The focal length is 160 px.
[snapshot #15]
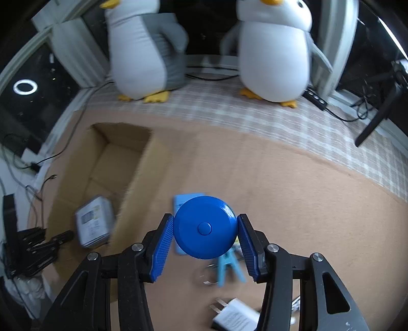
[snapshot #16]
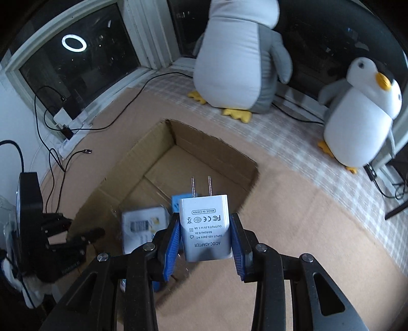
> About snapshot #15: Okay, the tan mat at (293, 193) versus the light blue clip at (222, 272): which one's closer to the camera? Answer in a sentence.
Between the tan mat at (293, 193) and the light blue clip at (222, 272), the one that comes first in depth is the light blue clip.
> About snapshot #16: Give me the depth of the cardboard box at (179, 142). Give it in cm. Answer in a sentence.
From the look of it, the cardboard box at (179, 142) is 26.8 cm from the camera.
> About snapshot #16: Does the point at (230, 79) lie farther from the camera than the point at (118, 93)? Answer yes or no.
No.
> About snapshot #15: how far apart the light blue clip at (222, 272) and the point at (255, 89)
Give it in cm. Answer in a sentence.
The distance of the light blue clip at (222, 272) from the point at (255, 89) is about 27.0 cm.
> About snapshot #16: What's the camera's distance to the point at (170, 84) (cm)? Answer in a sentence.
The point at (170, 84) lies at roughly 39.6 cm from the camera.
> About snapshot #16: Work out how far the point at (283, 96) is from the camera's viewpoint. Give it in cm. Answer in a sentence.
The point at (283, 96) sits 30.3 cm from the camera.
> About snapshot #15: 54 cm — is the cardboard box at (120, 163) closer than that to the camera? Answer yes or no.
Yes.
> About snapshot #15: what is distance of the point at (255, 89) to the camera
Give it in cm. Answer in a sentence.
The distance between the lens and the point at (255, 89) is 22.3 cm.
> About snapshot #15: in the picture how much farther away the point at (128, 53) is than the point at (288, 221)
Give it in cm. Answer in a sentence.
The depth gap between the point at (288, 221) and the farther point at (128, 53) is 2.6 cm.
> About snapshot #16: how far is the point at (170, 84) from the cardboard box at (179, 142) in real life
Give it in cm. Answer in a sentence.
A straight line from the cardboard box at (179, 142) to the point at (170, 84) would be 25.2 cm long.
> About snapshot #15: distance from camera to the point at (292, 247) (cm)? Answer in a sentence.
The point at (292, 247) appears at a camera distance of 15.9 cm.
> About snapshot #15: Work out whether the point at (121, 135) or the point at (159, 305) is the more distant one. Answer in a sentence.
In terms of distance to the camera, between the point at (121, 135) and the point at (159, 305) the larger belongs to the point at (121, 135).
